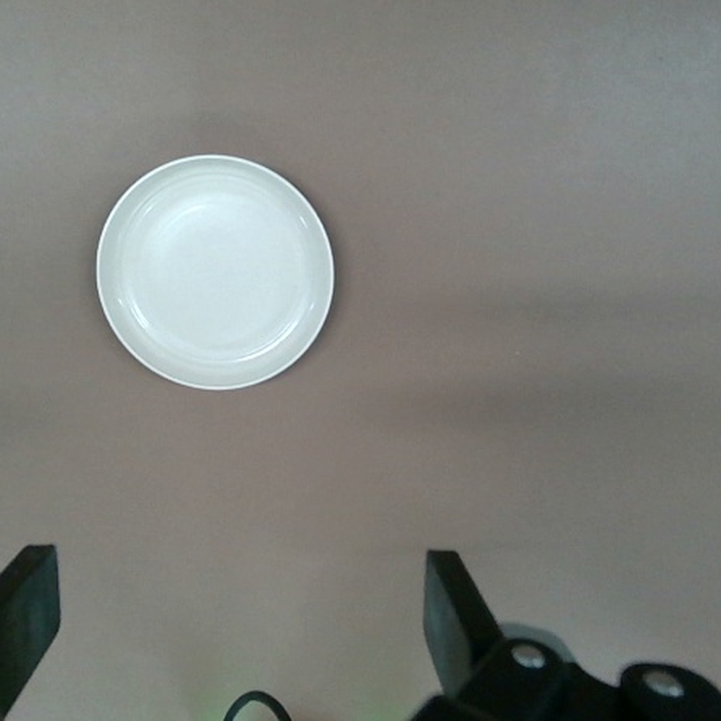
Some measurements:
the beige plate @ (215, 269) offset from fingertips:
2 inches left; 3 inches up; 15 inches forward
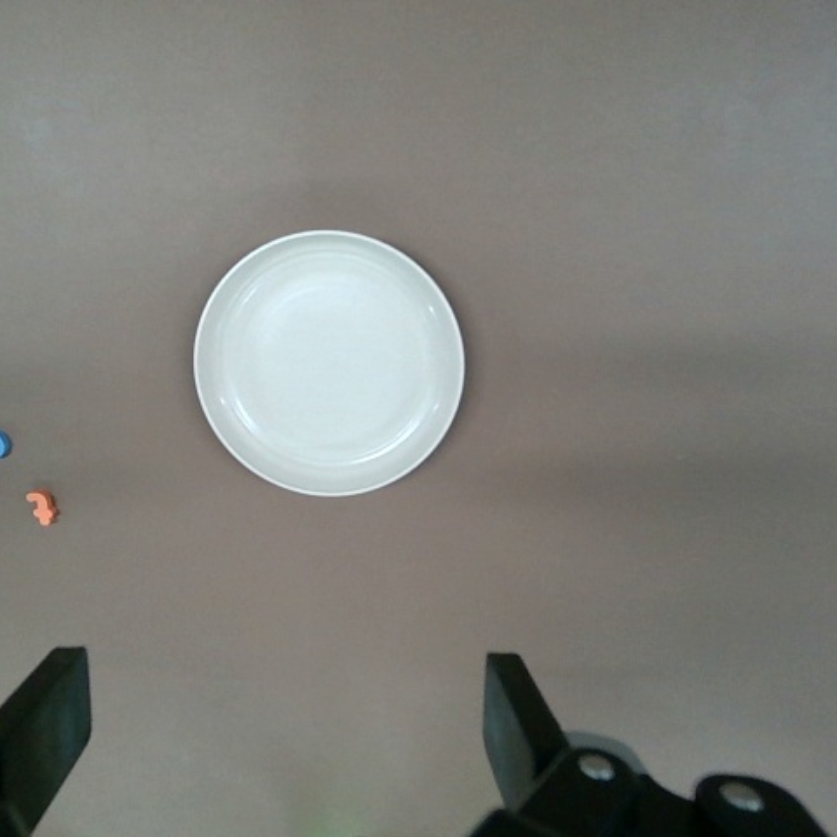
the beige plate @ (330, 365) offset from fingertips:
0 inches right; 2 inches up; 14 inches forward
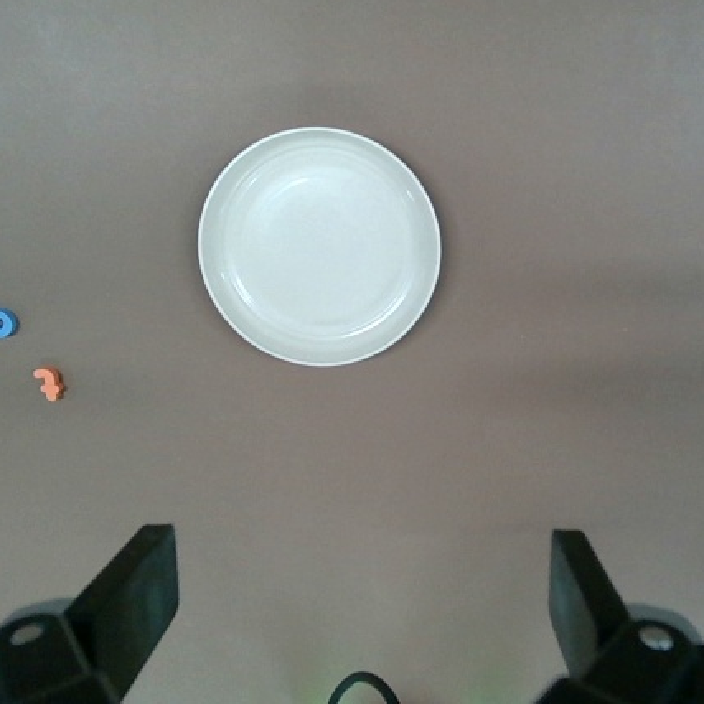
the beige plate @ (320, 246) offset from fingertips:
2 inches left; 3 inches up; 15 inches forward
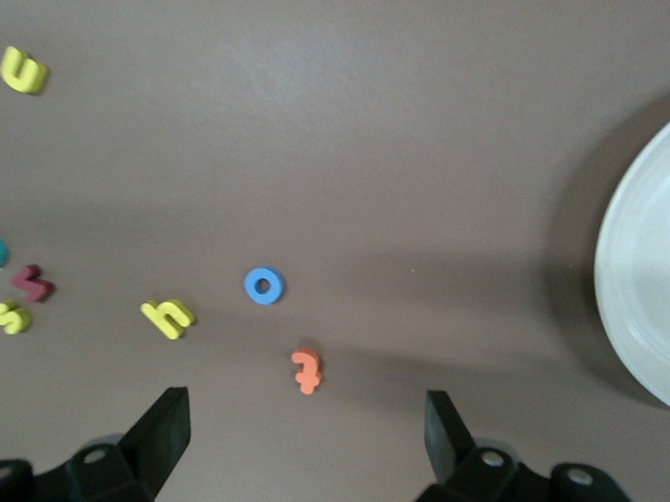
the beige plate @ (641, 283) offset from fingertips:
7 inches right; 1 inch up; 3 inches forward
